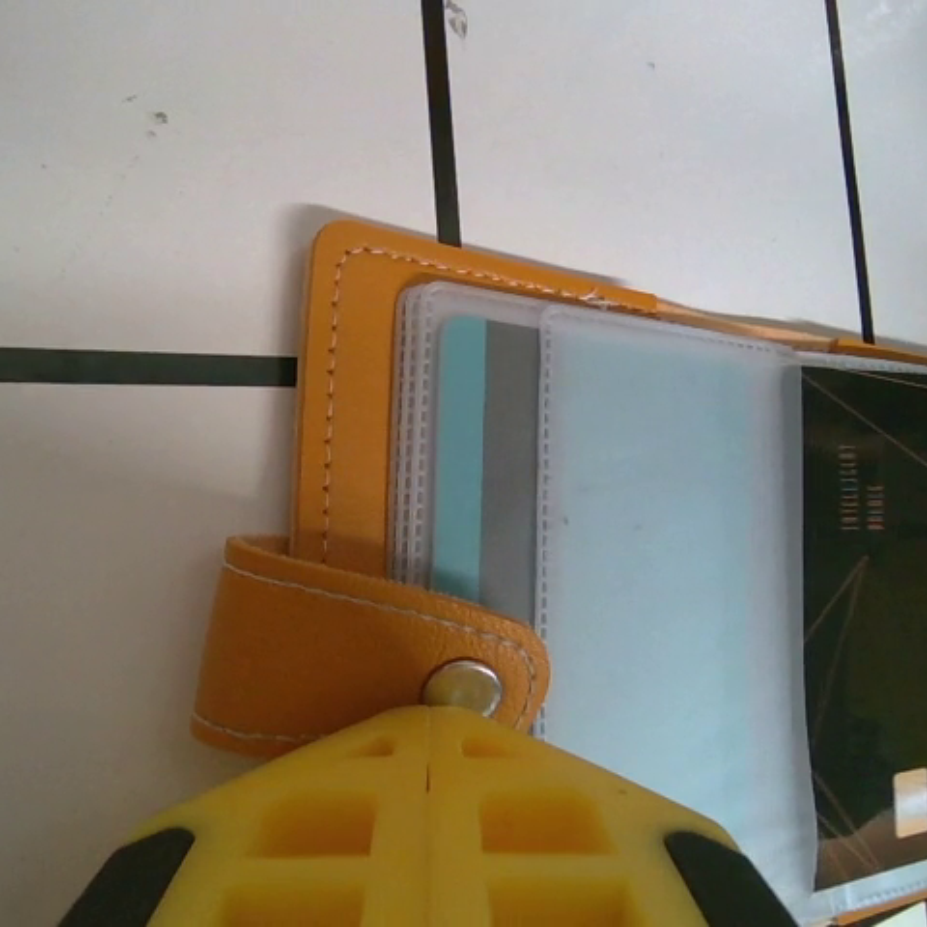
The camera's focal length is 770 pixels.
<question>To move the black VIP card at (895, 640) onto the spot of the teal card at (464, 466) by the shortest path, which way does it go in the image, left or right?</question>
<answer>Left</answer>
<question>Suppose each object is pasted where the other one was. Is the black VIP card at (895, 640) now to the right or left of the teal card at (464, 466)?</question>
<answer>Left</answer>
<question>A caption banner slides in from one edge of the photo. From which edge, bottom or top, must it come to cover the black VIP card at (895, 640) before the teal card at (464, 466)?</question>
<answer>Bottom</answer>
